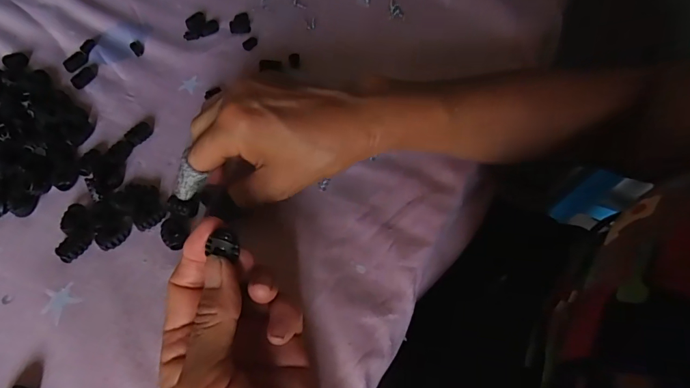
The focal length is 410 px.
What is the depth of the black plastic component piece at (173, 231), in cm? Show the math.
Edges: (175, 217), (175, 251)
Physical size: about 2.4 cm
Size in the image = 251 - 217 = 34 px
Distance from the camera = focal length * physical size / size in the image = 410 * 2.4 / 34 = 28.9 cm
